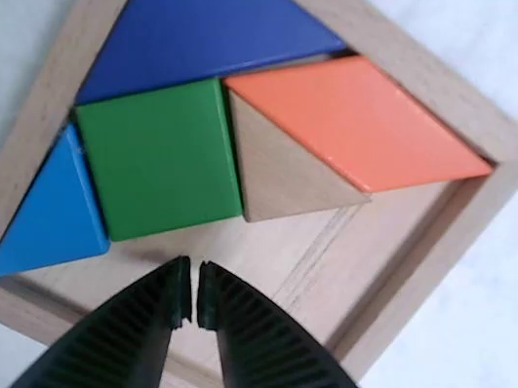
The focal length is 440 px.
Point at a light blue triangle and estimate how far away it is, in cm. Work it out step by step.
Pixel: (51, 218)
Edge pixels: (24, 199), (109, 246)
Apparent size = sqrt((109 - 24)^2 + (246 - 199)^2) = 97 px
Real size: about 2.5 cm
Depth = focal length * real size / apparent size = 440 * 2.5 / 97 = 11.3 cm
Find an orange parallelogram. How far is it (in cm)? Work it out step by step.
Pixel: (357, 117)
Edge pixels: (327, 164), (391, 81)
Apparent size = sqrt((391 - 327)^2 + (164 - 81)^2) = 105 px
Real size: about 2.6 cm
Depth = focal length * real size / apparent size = 440 * 2.6 / 105 = 10.9 cm
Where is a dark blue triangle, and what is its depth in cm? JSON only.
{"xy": [201, 33], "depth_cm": 10.8}
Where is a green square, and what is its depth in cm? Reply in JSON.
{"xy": [159, 155], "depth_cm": 11.4}
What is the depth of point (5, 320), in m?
0.127
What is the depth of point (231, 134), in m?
0.118
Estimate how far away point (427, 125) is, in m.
0.116
